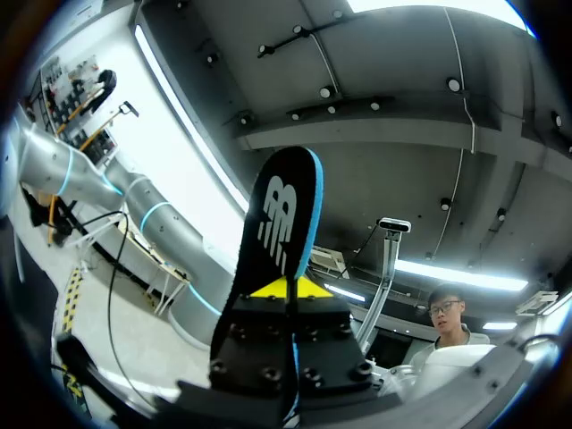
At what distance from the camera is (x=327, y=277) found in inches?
174.45

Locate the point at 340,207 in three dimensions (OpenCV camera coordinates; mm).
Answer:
(884, -42, 3199)

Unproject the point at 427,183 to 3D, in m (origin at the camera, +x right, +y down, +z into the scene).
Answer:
(1.687, -0.326, 1.846)

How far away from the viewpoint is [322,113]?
1979mm

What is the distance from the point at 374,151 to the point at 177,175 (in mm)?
2938

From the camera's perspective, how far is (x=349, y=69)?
1.475 m

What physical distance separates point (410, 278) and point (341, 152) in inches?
107.23

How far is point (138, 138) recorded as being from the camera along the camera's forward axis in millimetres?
2016

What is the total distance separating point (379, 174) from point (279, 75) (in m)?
1.851

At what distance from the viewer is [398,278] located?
10.472 ft

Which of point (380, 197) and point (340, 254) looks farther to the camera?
point (340, 254)

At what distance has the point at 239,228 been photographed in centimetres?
379.2

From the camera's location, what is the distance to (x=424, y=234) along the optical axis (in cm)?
237.1

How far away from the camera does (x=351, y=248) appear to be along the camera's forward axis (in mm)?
3881

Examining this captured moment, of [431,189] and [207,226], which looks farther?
[207,226]

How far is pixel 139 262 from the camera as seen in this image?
227.7 cm

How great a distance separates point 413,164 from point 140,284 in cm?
442.7

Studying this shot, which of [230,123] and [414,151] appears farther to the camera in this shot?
[230,123]

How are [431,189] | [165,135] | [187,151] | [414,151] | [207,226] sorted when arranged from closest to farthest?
1. [414,151]
2. [431,189]
3. [165,135]
4. [187,151]
5. [207,226]

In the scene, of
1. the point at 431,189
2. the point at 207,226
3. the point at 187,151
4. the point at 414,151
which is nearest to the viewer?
the point at 414,151

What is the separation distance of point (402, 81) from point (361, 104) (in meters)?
0.557

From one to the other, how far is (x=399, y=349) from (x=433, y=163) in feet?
19.044

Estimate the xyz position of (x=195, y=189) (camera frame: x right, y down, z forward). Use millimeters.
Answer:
(-1636, -350, 2945)
